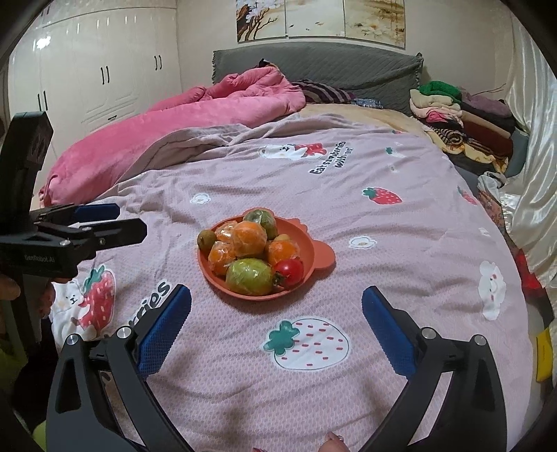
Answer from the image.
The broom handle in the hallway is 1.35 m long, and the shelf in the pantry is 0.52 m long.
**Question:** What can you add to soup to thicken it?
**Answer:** Cornstarch mixed with cold water

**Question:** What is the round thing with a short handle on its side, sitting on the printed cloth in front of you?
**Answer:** It is a bowl holding several pieces of produce.

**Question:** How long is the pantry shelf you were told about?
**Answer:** 0.52 m

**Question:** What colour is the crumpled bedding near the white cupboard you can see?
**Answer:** The bedding is pink.

**Question:** Camera distance of the pink blanket at pixel (x=195, y=118)? Answer in centimetres. Digits only.
**Answer:** 55.0

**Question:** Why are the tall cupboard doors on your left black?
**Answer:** They aren't black; they're white.

